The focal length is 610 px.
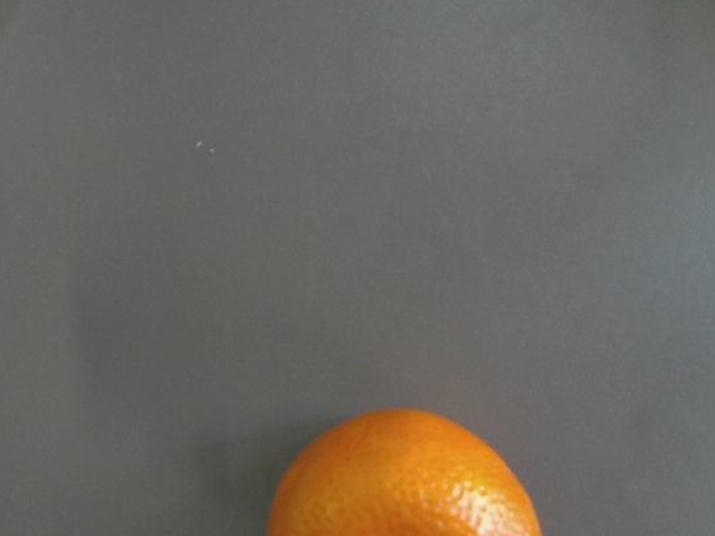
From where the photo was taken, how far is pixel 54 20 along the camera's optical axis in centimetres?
21.2

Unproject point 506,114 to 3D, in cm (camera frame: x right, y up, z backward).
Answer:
(4.9, 5.1, -20.1)

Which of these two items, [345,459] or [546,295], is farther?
[546,295]

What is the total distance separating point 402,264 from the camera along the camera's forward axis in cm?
20.0

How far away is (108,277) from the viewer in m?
0.205

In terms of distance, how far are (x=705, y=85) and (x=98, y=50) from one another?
20.4 centimetres

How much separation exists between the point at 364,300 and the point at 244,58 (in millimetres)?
92

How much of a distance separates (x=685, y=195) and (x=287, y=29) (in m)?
0.143

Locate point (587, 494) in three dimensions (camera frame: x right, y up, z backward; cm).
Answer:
(7.3, -7.2, -19.1)

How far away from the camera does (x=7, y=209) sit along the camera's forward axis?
208 millimetres

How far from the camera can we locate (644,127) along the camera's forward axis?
7.82 inches

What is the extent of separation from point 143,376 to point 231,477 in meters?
0.044

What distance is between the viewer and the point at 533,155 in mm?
200

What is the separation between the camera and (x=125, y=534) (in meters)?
0.198

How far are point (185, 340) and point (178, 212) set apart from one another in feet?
0.141

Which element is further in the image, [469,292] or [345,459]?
[469,292]

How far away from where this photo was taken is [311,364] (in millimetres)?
199

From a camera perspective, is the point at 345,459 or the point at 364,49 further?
the point at 364,49

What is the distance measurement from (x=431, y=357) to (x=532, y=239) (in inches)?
1.99

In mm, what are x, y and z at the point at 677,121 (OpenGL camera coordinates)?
(104, 48, -198)

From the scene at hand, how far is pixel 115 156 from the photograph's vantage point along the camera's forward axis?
20.8 centimetres
